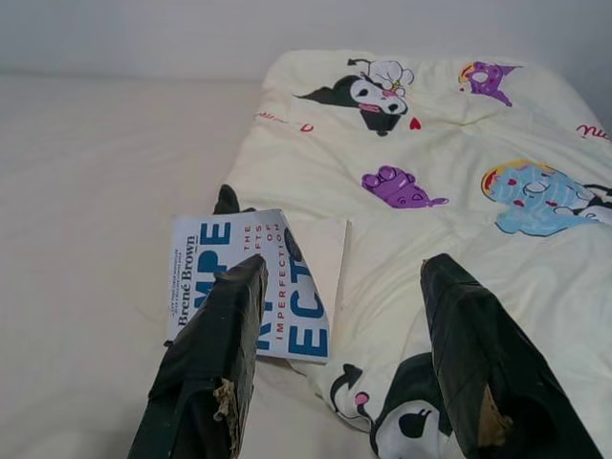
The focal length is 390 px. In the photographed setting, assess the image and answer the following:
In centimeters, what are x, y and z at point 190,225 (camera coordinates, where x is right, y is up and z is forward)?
(-13.4, 0.0, 45.1)

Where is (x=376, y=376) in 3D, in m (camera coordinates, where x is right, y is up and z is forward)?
(0.055, -0.118, 0.303)

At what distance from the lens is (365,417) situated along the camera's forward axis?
0.29 metres

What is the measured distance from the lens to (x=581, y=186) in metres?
0.54

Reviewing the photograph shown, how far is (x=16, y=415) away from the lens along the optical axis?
38.0cm

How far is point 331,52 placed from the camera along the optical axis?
0.82 m

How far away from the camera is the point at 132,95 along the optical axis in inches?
35.75

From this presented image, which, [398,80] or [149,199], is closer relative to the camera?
[149,199]

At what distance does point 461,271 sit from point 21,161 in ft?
2.94

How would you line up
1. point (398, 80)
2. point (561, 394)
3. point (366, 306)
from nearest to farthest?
point (561, 394) < point (366, 306) < point (398, 80)

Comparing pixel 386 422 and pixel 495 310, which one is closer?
pixel 495 310

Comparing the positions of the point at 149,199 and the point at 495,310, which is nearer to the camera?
the point at 495,310

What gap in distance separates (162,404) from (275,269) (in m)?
0.33

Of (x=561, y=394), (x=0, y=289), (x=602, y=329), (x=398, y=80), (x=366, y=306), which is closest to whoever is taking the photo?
(x=561, y=394)

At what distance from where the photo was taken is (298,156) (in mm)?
590

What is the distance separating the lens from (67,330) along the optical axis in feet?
1.46

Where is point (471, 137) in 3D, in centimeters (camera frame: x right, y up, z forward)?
(27.4, 14.5, 63.7)

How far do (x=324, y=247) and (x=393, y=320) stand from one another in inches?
4.27

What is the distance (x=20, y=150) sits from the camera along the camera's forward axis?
77.7cm

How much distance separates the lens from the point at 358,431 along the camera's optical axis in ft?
1.14

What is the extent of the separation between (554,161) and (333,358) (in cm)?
48.0

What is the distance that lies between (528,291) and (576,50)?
2.479 ft

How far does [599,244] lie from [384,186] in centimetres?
27.4
